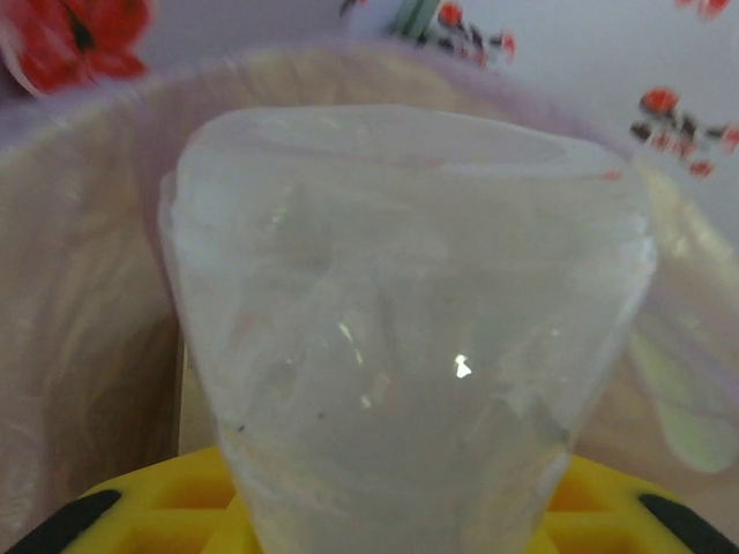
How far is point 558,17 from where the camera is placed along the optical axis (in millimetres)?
454

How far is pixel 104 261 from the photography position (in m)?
0.15

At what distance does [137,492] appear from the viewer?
0.205 feet

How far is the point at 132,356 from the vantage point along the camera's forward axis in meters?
0.22

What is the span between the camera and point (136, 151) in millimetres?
116

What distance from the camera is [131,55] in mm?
216

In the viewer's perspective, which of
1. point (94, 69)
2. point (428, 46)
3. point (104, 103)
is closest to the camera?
point (104, 103)

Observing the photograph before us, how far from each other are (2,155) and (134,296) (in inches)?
3.79

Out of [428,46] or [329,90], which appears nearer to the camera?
[329,90]

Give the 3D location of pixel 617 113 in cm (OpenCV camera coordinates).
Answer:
(27.2, -17.9, 49.3)

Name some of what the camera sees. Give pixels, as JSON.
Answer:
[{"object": "clear plastic bottle", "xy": [404, 347]}]

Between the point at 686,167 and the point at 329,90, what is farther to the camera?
the point at 686,167

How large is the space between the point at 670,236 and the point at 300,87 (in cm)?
12.8

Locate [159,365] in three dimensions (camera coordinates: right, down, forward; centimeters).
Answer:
(-11.4, 4.8, 24.6)

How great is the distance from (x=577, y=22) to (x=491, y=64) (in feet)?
0.35

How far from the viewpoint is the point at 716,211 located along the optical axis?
0.51 meters

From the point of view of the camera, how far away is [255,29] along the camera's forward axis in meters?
0.29

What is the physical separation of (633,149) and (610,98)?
0.224 ft
